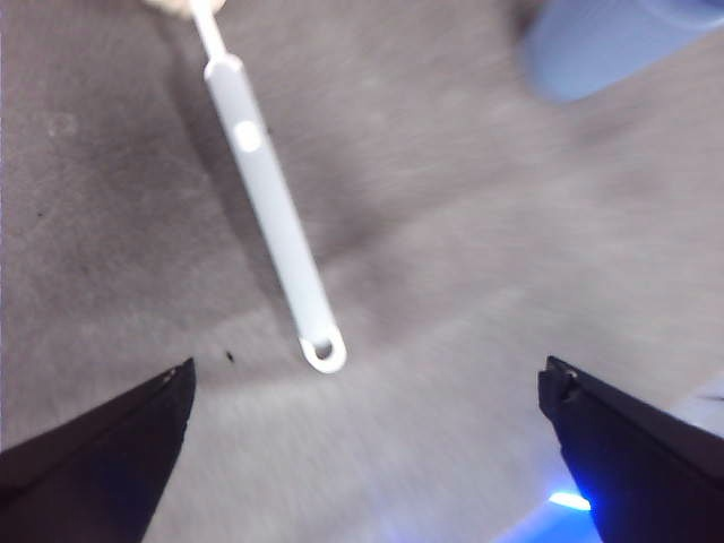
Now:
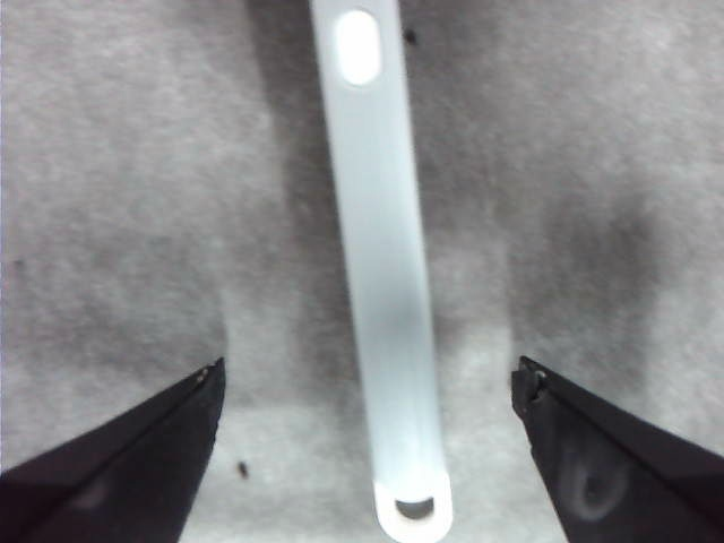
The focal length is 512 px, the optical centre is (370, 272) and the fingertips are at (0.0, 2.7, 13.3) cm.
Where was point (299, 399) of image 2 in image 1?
[251, 309]
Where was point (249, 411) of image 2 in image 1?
[226, 322]
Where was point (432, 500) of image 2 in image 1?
[333, 344]
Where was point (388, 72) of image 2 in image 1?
[263, 146]
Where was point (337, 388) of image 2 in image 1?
[271, 298]
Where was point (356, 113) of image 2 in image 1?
[252, 164]
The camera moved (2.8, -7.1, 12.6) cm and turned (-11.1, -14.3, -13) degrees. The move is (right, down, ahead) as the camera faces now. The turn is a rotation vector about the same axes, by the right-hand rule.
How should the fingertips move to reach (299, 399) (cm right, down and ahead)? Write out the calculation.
In image 1: (251, 309)
Lens distortion: small
With the camera's turn undone = (251, 309) rotated by (11.1, 14.3, 13) degrees = (386, 197)
Disparity in y = 197 - 399 = -202 px
Pixels from centre = 197 - 272 = -75 px
Depth = (focal length * move down - pixels from centre * move ahead) / disparity = (512 * (-7.1) - (-75) * 12.6) / (-202) = (-3635.2 - (-945)) / (-202) = -2690.2 / (-202) = 13.3 cm
Right of the camera = (x - centre x) * depth / focal length = (299 - 370) * 13.3 / 512 = -1.8 cm
Down from the camera = (y - centre y) * depth / focal length = (399 - 272) * 13.3 / 512 = 3.3 cm
Offset = (right, down, depth) - fingertips = (-1.8, 3.3, 13.3) - (0.0, 2.7, 13.3) = (-1.8, 0.6, 0.0) cm
Between the fingers? yes
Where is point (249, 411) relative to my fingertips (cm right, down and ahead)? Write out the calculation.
In image 1: (226, 322)
Lens distortion: small
With the camera's turn undone = (226, 322) rotated by (11.1, 14.3, 13) degrees = (360, 204)
Disparity in y = 204 - 411 = -207 px
Pixels from centre = 204 - 272 = -68 px
Depth = (focal length * move down - pixels from centre * move ahead) / disparity = (512 * (-7.1) - (-68) * 12.6) / (-207) = (-3635.2 - (-856.8)) / (-207) = -2778.4 / (-207) = 13.4 cm
Right of the camera = (x - centre x) * depth / focal length = (249 - 370) * 13.4 / 512 = -3.2 cm
Down from the camera = (y - centre y) * depth / focal length = (411 - 272) * 13.4 / 512 = 3.6 cm
Offset = (right, down, depth) - fingertips = (-3.2, 3.6, 13.4) - (0.0, 2.7, 13.3) = (-3.2, 0.9, 0.1) cm
Between the fingers? maybe
